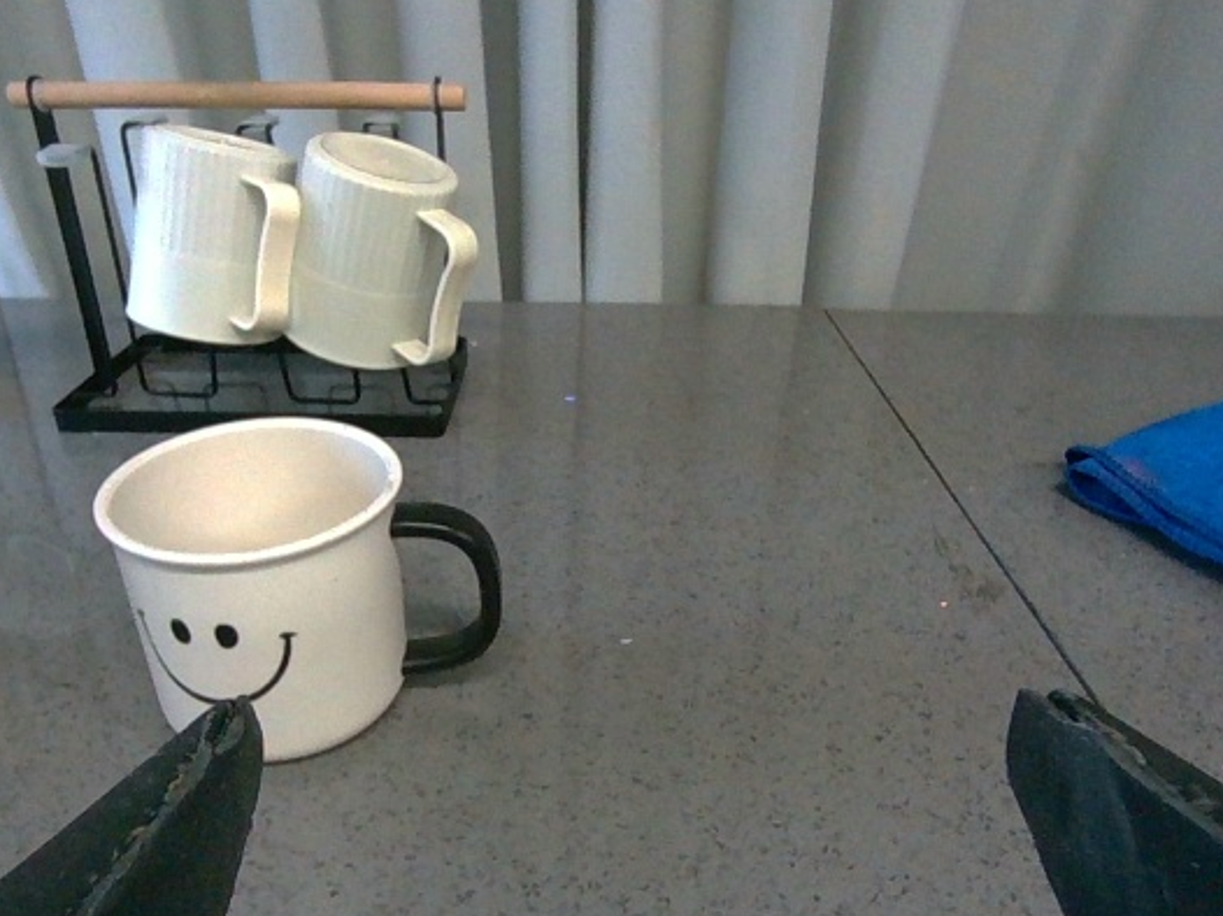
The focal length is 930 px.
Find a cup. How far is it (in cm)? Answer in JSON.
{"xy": [254, 531], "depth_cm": 33.6}
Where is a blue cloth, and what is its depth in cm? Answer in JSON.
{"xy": [1189, 475], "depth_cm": 42.0}
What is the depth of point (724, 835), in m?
0.277
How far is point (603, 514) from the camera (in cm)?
43.9
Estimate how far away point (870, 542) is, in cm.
41.8
